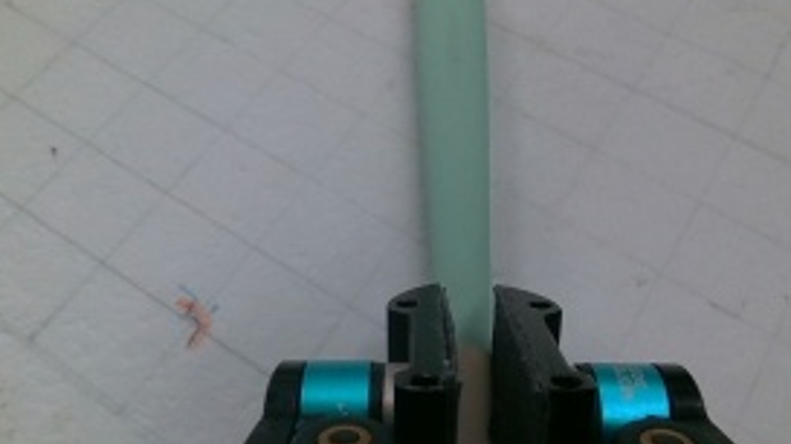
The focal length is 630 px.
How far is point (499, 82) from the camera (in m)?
0.14
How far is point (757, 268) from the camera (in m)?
0.12
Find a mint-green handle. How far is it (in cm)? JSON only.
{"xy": [453, 85], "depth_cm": 13.9}
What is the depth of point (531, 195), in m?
0.13
